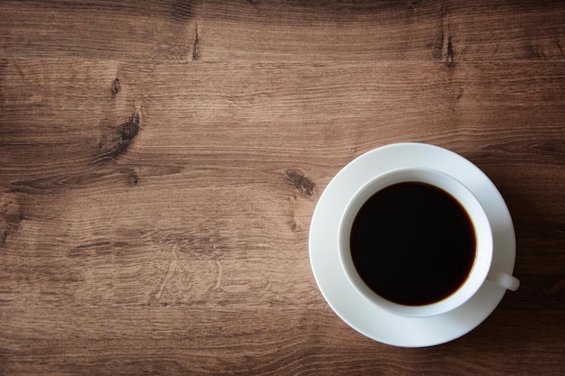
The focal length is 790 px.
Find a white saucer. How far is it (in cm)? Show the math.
Location: (367, 309)
Edge pixels: (400, 143), (411, 345)
Size in the image = sqrt((411 - 400)^2 + (345 - 143)^2) = 202 px
Real size ≈ 14.4 cm
Depth = focal length * real size / size in the image = 790 * 14.4 / 202 = 56.3 cm
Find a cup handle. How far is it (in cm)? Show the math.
Location: (504, 280)
Edge pixels: (488, 274), (519, 286)
Size in the image = sqrt((519 - 488)^2 + (286 - 274)^2) = 33 px
Real size ≈ 2.2 cm
Depth = focal length * real size / size in the image = 790 * 2.2 / 33 = 52.7 cm
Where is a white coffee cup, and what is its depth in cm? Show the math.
Location: (479, 236)
Edge pixels: (349, 202), (517, 287)
Size in the image = sqrt((517 - 349)^2 + (287 - 202)^2) = 188 px
Real size ≈ 12.7 cm
Depth = focal length * real size / size in the image = 790 * 12.7 / 188 = 53.4 cm
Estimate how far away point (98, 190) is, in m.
0.610
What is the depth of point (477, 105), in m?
0.605
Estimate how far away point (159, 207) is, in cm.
60.6
